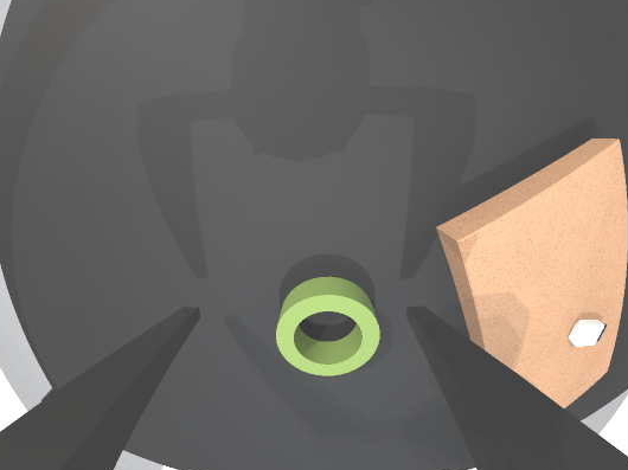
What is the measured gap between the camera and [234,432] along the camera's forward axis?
0.18 m

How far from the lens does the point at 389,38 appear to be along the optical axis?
102mm

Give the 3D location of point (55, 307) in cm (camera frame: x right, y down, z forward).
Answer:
(-21.5, 6.2, 15.4)

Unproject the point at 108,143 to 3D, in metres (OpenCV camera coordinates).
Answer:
(-0.116, -0.048, 0.119)

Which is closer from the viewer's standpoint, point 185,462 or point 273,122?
point 273,122

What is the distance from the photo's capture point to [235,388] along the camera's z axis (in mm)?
160

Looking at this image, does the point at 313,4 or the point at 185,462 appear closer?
the point at 313,4

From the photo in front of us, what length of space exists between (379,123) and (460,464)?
333 millimetres

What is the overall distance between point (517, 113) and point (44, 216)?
30.7 cm

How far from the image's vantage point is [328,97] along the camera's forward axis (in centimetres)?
11.2

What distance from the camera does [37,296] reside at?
153 mm

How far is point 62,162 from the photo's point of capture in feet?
0.40

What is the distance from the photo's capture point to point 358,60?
0.11m

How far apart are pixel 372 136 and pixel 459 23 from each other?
0.08 m

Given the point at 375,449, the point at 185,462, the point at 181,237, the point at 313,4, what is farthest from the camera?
the point at 185,462

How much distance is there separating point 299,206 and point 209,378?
0.13 meters

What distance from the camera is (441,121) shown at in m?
0.11
